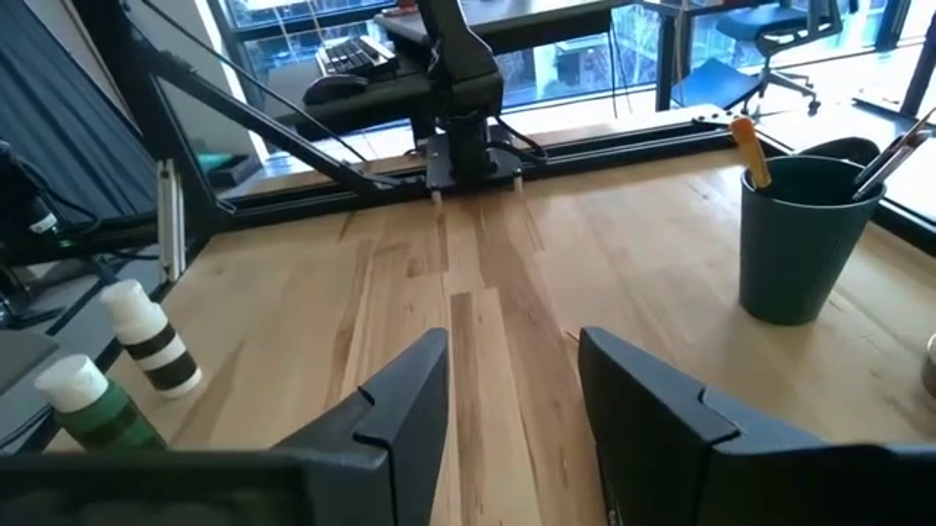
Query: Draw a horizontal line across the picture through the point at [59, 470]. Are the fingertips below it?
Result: No
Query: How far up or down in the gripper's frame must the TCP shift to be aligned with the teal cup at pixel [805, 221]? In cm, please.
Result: Down: 2.4 cm
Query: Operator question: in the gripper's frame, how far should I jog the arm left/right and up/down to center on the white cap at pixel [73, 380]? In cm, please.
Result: Left: 24.1 cm / down: 10.1 cm
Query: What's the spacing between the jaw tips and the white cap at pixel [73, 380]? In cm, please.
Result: 29.1 cm
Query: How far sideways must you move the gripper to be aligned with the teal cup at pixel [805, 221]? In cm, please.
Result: Right: 19.4 cm
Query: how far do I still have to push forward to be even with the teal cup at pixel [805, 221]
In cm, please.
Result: 18.9 cm
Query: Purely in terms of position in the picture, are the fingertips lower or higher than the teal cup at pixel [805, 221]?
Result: Lower
